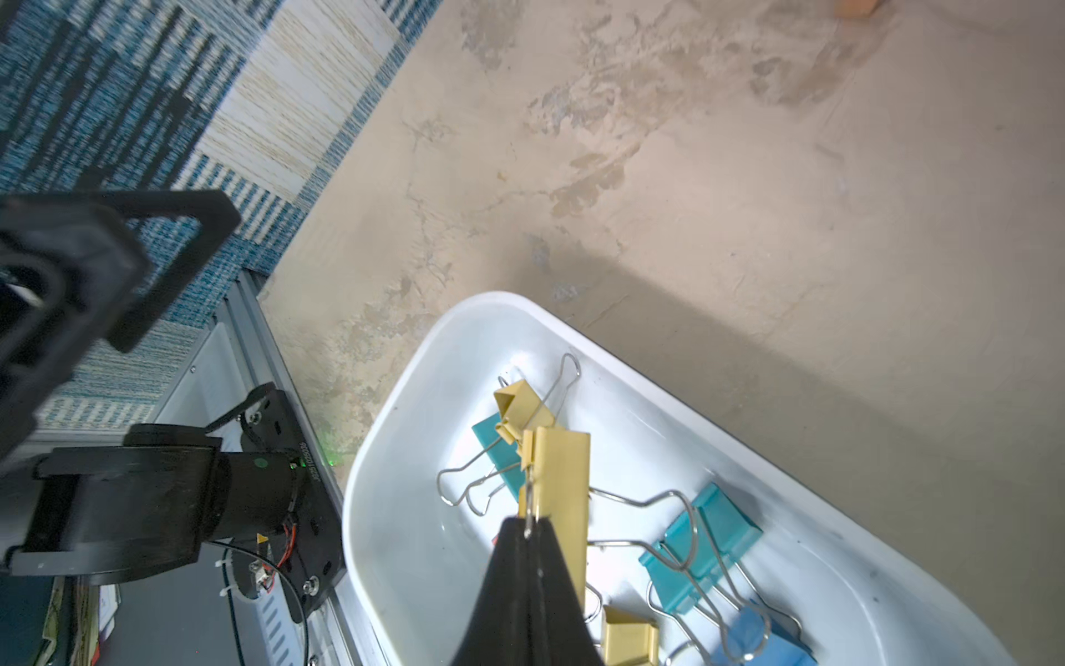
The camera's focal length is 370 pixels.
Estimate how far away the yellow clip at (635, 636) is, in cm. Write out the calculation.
True size: about 2.6 cm
Opposite edges: (602, 636), (658, 636)
Size in the image = 658 - 602 = 56 px
Distance = focal length * true size / size in the image = 370 * 2.6 / 56 = 17.2 cm
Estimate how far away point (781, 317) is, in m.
0.198
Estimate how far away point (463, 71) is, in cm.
38.5
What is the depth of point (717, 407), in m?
0.202
